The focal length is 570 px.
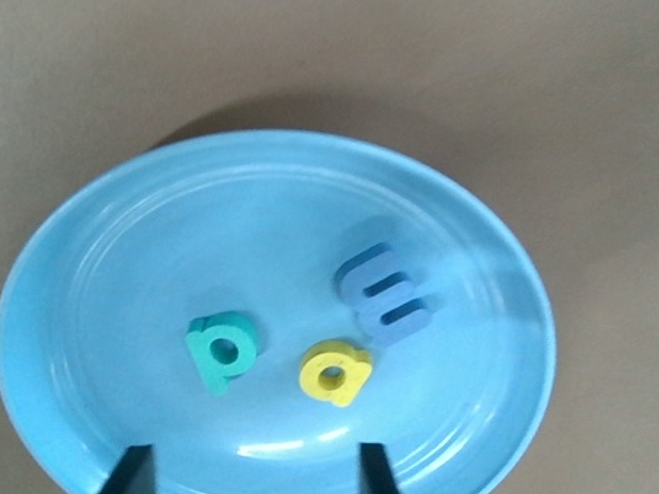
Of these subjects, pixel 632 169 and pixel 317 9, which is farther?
pixel 632 169

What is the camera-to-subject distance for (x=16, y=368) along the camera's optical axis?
19.3 centimetres

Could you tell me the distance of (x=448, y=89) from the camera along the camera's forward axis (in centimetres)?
17.9

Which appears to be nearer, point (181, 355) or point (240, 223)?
point (240, 223)

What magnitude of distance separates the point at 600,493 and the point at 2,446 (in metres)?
0.276

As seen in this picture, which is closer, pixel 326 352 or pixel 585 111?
pixel 585 111

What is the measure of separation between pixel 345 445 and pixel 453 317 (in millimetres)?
76

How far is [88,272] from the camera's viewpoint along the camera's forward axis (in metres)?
0.190

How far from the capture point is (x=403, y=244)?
0.196m

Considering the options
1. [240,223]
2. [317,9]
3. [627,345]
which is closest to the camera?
[317,9]

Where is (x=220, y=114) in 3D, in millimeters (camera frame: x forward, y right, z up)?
(178, -35, 42)

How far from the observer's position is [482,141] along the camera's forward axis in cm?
18.8

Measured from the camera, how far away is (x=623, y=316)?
22.3 cm

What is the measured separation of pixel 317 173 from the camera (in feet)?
0.591

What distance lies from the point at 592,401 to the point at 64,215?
21.9 cm

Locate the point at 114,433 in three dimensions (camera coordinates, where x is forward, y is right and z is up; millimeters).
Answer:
(225, -89, -77)

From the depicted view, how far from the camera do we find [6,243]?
194mm

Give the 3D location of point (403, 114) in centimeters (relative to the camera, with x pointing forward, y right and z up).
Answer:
(18.2, 2.3, 4.2)

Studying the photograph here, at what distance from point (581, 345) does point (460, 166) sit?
9.4 cm

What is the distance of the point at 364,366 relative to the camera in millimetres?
213

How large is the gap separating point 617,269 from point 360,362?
10.1 cm

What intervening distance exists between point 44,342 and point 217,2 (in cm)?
13.2

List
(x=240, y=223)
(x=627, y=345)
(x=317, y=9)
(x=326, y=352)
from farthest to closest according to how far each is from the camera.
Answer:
(x=627, y=345) > (x=326, y=352) > (x=240, y=223) > (x=317, y=9)
